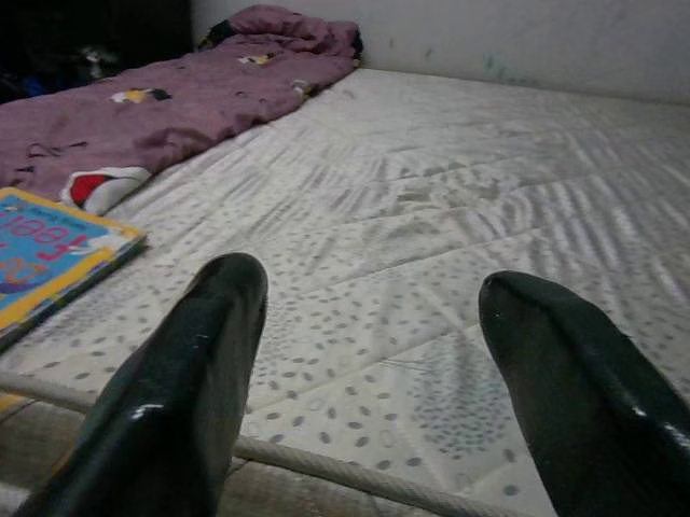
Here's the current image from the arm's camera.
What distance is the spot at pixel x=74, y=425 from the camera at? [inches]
Around 11 in
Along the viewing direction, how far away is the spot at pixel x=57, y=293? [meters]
Around 0.34 m
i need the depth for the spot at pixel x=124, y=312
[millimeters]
Around 345 mm
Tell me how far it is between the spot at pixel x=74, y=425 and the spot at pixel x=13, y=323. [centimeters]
Around 10 cm
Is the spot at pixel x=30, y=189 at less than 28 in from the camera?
Yes
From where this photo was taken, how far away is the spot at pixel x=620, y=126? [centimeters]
Around 97 cm
